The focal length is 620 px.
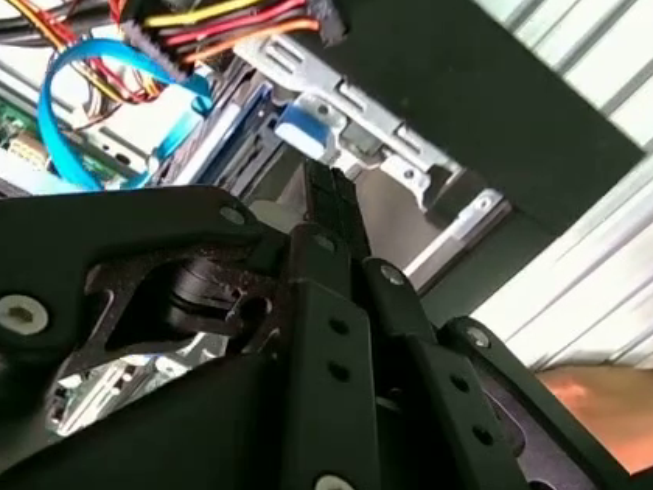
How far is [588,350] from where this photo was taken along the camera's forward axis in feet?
1.520

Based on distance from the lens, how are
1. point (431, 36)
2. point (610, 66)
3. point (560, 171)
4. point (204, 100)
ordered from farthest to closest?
point (610, 66)
point (204, 100)
point (560, 171)
point (431, 36)

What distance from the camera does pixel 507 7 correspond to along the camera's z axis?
334mm

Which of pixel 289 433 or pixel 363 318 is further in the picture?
pixel 363 318

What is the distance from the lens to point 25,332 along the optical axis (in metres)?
0.067

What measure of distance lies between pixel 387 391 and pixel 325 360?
0.080ft

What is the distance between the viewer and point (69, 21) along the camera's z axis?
260 mm

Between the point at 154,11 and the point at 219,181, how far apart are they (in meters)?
0.065

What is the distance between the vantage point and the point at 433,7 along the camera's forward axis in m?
0.162

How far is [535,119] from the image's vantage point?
0.591 ft

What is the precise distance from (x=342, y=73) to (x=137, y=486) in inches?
5.21

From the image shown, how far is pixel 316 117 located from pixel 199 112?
87 millimetres

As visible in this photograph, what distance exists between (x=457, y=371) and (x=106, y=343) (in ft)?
0.189

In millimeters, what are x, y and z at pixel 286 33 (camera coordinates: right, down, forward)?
(-11, -57, 165)

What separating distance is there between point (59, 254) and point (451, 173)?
0.139 meters

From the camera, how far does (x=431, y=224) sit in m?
0.204

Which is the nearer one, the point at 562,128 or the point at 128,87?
the point at 562,128

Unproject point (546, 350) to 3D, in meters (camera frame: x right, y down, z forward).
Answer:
(0.160, 0.077, 0.462)

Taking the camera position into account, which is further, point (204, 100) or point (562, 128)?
point (204, 100)

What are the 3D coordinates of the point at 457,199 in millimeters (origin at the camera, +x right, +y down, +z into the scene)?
(41, -14, 199)

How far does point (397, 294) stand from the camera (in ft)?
0.415

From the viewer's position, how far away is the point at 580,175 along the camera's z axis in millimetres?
190

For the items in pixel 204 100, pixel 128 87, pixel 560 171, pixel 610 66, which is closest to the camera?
pixel 560 171
